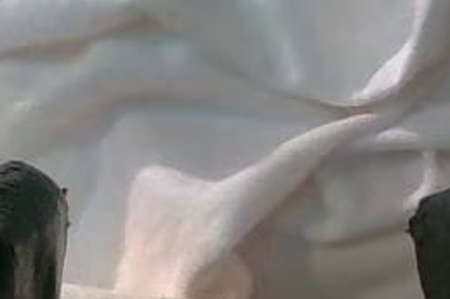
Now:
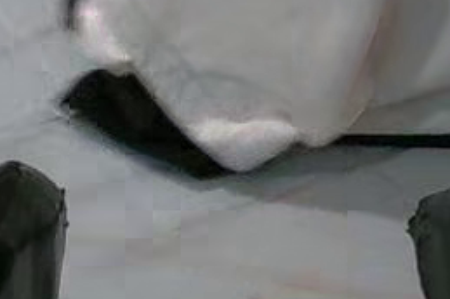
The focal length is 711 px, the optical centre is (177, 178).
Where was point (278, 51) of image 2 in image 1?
out of view
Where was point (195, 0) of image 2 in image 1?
out of view
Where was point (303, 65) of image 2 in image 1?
out of view
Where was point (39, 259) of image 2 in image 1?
on the gripper
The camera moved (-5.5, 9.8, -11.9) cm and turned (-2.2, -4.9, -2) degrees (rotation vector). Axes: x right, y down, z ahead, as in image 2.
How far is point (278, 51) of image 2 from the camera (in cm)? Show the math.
Match in image 1: out of view, so can't triangulate
Depth by eye ≈ 27.0 cm
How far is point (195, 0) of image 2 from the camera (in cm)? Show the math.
Match in image 1: out of view, so can't triangulate
Depth by eye ≈ 27.7 cm
